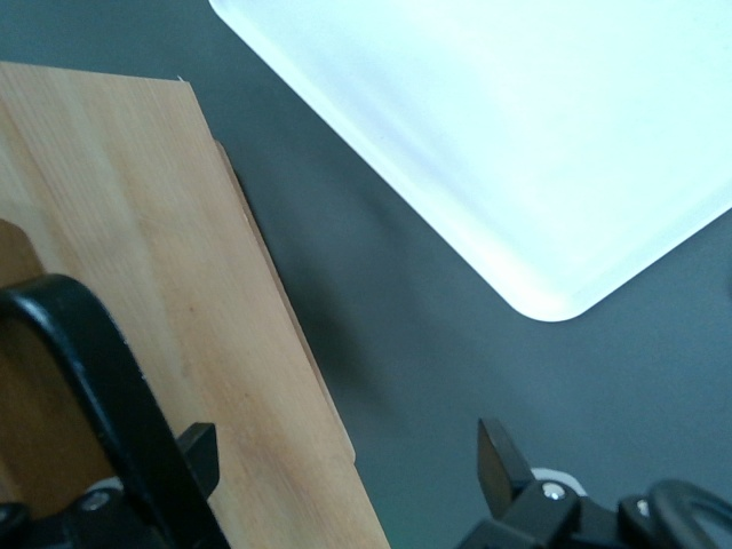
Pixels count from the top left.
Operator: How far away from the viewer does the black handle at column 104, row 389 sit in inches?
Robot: Approx. 3.5 in
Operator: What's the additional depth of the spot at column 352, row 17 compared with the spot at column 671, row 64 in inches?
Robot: Approx. 2.4 in
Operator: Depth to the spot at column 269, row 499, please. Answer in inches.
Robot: Approx. 7.0 in
